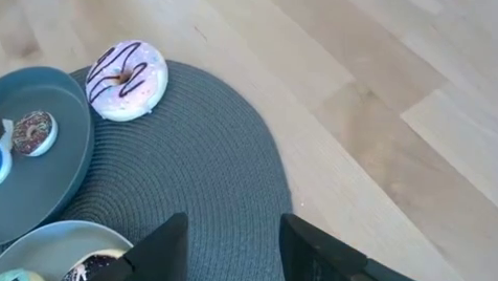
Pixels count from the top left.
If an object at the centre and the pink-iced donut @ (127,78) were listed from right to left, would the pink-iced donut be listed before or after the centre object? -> After.
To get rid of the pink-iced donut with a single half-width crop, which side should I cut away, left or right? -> Left.
